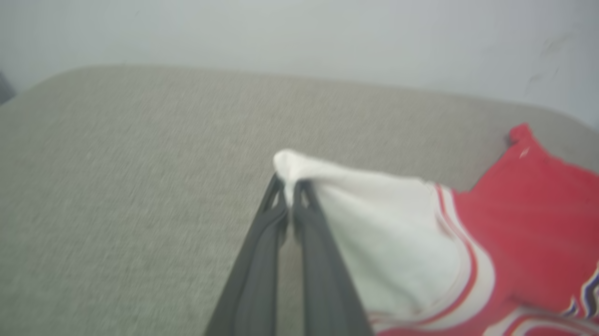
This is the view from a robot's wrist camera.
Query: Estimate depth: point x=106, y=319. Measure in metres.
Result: approximately 0.128 metres
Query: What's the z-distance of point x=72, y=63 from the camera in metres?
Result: approximately 0.537 metres
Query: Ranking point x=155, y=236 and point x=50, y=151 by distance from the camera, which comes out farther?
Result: point x=50, y=151
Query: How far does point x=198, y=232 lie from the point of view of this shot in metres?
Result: approximately 0.170 metres
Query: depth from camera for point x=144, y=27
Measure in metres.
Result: approximately 0.497 metres
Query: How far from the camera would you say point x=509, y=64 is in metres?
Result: approximately 0.594 metres
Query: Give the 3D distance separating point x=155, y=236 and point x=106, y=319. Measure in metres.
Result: approximately 0.054 metres
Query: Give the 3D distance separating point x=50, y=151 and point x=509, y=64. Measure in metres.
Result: approximately 0.938 metres
